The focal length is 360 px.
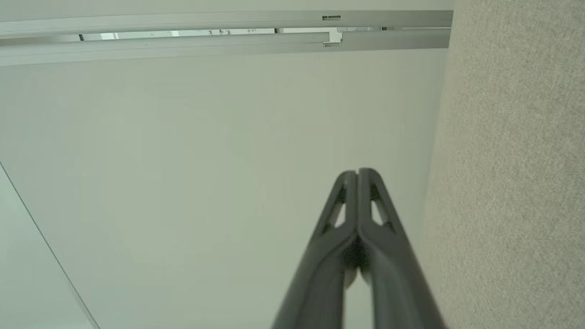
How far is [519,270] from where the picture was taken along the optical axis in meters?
0.219

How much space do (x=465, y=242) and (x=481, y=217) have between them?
51 millimetres

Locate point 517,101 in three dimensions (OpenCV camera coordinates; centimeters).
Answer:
(14.7, -4.1, 21.5)

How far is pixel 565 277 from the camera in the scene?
0.173m

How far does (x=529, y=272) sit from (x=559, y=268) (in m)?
0.030

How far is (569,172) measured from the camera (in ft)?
0.545

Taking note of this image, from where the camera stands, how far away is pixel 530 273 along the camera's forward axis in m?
0.205

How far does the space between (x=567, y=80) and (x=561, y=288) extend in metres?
0.113

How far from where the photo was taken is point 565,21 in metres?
0.166

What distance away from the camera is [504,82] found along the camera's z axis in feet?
0.765

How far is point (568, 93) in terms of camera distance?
0.166 m

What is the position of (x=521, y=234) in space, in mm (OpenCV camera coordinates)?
(147, 46, 213)

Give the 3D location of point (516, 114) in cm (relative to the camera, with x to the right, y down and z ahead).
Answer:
(14.8, -3.3, 21.7)

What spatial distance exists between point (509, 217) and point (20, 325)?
1196 mm

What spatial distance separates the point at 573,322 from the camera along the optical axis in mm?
168

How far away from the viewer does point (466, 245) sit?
1.025 feet
